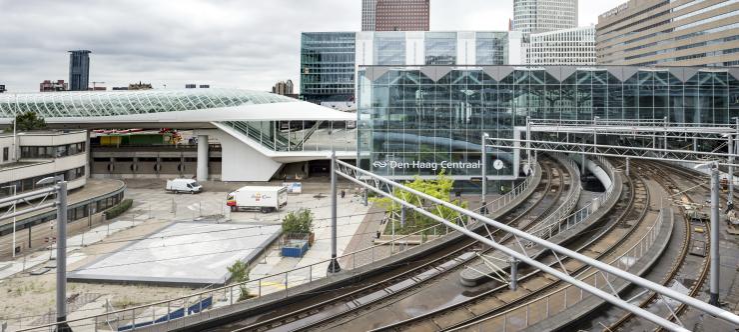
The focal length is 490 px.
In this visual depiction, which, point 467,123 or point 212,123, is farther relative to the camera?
point 212,123

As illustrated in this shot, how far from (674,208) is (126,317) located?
3192cm

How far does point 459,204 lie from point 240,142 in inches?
1339

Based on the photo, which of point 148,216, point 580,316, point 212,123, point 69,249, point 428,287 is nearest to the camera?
point 580,316

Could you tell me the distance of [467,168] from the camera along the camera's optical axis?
147ft

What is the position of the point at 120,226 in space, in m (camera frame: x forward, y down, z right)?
(36.56, 4.53, -18.70)

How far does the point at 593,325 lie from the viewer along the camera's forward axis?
1477 cm

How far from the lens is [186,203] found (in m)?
45.5

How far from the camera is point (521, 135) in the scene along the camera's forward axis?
45.9 m

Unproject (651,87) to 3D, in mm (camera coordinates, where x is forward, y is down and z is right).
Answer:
(46562, -7492, 26961)

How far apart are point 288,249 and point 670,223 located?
21356 mm

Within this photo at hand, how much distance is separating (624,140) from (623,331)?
140ft

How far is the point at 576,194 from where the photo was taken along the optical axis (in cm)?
3572

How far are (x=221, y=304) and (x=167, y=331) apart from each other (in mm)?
8002

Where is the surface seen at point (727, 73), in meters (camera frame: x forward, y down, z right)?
(46.62, -8.84, 34.26)

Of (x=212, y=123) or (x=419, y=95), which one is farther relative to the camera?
(x=212, y=123)

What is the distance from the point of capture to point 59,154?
136 feet

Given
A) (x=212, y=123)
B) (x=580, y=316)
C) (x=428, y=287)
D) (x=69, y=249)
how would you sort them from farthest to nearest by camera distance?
(x=212, y=123) → (x=69, y=249) → (x=428, y=287) → (x=580, y=316)

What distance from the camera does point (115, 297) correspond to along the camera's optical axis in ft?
73.1

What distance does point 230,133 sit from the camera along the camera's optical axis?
2234 inches

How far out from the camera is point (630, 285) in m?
17.5

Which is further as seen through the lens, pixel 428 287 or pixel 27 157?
pixel 27 157

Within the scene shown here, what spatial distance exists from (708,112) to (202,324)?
50.9m
